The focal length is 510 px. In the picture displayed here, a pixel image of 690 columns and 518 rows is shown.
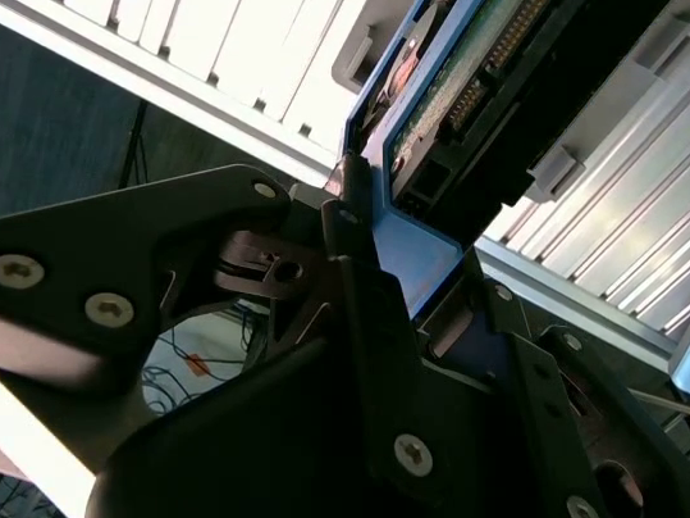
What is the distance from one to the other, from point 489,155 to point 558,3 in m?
0.034

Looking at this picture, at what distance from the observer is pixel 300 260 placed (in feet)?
0.360

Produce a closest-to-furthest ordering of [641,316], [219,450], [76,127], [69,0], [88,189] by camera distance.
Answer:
[219,450] < [69,0] < [641,316] < [76,127] < [88,189]

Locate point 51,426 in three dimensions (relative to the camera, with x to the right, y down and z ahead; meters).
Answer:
(-0.037, 0.021, 0.065)

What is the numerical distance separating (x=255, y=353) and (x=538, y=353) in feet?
4.016

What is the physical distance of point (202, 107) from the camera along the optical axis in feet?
1.322

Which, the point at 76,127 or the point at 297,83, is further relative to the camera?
the point at 76,127

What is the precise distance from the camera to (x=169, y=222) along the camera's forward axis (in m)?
0.090

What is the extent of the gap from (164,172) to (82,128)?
0.222 m

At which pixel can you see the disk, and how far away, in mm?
[503, 59], 109 mm

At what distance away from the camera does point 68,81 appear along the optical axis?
1.216 meters

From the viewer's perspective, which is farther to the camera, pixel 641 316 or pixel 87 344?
pixel 641 316

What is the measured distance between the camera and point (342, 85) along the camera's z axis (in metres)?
0.375

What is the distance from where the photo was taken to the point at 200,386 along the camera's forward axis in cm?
156.8

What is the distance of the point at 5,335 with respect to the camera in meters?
0.065

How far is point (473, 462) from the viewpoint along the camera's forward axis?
0.251 feet

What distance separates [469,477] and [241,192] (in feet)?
0.223

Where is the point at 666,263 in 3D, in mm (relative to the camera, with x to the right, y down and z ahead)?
(291, 4, 447)
